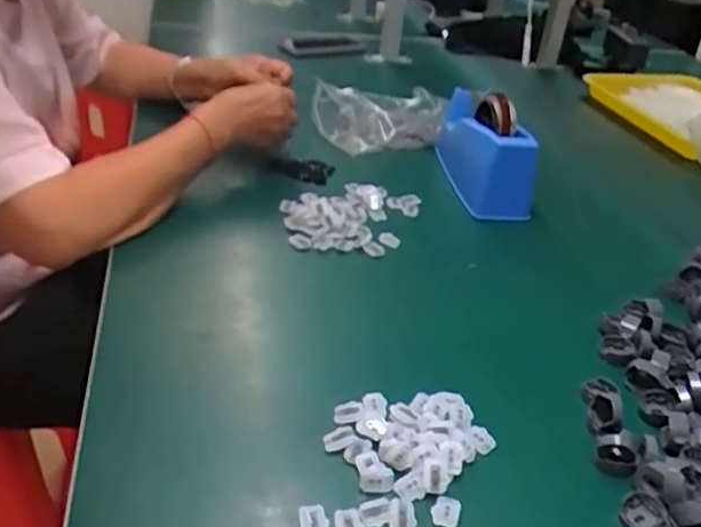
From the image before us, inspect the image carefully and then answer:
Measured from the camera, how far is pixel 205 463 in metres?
0.432

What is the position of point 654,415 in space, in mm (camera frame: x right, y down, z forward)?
(231, 115, 503)

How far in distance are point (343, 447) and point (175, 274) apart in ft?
0.740

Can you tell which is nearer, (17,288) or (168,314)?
(168,314)

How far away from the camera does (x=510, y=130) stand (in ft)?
2.453

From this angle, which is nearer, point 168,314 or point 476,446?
point 476,446

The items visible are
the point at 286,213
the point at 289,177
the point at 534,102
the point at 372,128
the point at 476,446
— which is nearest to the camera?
the point at 476,446

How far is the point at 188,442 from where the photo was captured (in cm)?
44.4

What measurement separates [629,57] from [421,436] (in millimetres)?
1149

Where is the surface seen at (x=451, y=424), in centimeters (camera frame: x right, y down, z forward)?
(7.1, 11.4, 47.5)

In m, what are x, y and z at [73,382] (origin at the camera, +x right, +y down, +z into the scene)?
(-0.311, 0.134, 0.767)

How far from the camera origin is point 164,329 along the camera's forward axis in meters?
0.513

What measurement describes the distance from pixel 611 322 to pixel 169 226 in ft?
1.385

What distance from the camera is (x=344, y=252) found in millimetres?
677

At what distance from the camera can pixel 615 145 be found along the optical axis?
116.9 centimetres

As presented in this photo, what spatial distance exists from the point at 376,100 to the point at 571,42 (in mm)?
489

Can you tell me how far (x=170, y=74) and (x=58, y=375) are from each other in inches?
15.52

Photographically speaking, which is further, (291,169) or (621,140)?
(621,140)

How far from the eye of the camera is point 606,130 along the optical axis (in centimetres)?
119.4

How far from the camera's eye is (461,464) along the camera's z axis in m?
0.448

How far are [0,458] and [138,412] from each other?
0.649 meters

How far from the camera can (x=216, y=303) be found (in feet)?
1.884

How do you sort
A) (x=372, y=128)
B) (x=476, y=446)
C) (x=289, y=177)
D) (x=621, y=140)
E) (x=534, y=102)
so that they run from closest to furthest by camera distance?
(x=476, y=446) < (x=289, y=177) < (x=372, y=128) < (x=621, y=140) < (x=534, y=102)
